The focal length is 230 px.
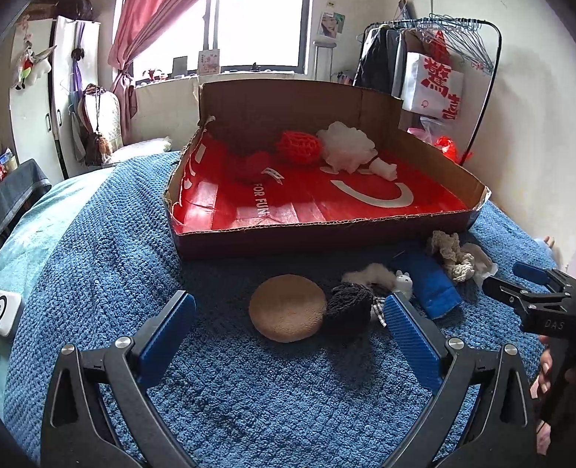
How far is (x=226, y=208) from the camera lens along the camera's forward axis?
9.19 inches

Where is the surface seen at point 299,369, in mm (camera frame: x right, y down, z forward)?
(7, 83, 123)

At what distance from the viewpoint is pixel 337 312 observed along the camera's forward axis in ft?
0.422

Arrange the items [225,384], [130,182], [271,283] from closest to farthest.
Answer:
1. [225,384]
2. [271,283]
3. [130,182]

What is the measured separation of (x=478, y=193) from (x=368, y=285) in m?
0.216

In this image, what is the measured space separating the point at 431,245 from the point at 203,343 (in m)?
0.224

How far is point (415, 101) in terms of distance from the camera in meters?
0.846

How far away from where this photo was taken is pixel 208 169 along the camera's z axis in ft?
0.890

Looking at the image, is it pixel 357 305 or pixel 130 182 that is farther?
pixel 130 182

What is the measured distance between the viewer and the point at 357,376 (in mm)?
118

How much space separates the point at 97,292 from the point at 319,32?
6.873 ft

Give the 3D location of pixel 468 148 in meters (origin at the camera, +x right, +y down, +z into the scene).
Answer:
(0.760, -0.353, 0.693)

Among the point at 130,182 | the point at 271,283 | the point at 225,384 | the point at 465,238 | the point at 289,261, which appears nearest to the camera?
the point at 225,384

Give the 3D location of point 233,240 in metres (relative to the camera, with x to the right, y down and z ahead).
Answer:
(-0.041, 0.005, 0.168)

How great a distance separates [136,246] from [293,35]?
208.0cm

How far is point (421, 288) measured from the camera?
0.548ft

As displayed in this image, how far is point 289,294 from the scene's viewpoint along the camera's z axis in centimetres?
15.8

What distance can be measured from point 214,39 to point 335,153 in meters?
1.897

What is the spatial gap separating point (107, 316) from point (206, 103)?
13.04 inches

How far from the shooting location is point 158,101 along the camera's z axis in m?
1.445

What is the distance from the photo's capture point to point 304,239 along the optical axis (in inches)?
7.17

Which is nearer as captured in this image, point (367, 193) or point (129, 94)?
point (367, 193)

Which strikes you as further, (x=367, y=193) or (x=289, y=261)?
(x=367, y=193)
